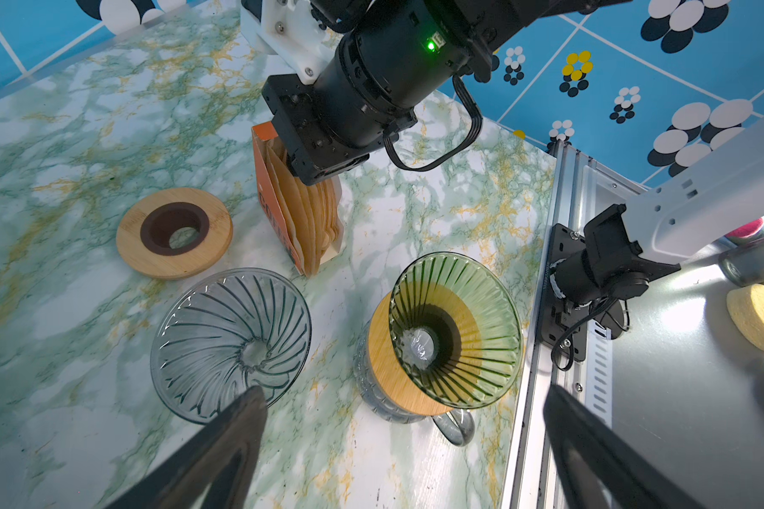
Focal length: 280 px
How would the fingertips need to move, in cm along the camera axes x right, y up, z forward, to reach the green ribbed dripper? Give x, y, z. Answer: (4.5, -2.4, 14.7)
